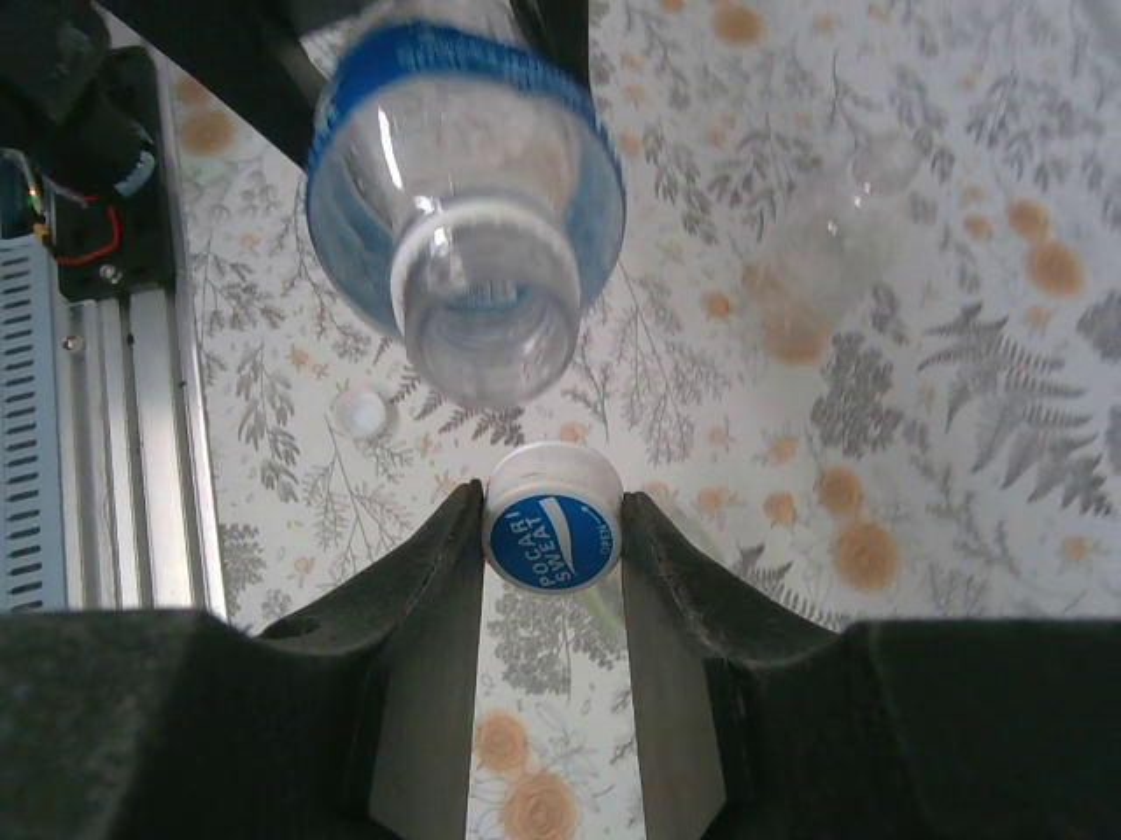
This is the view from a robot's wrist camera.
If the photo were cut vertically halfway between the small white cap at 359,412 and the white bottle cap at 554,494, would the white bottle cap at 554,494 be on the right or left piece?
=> Right
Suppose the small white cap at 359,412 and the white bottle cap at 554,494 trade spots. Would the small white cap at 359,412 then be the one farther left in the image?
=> No
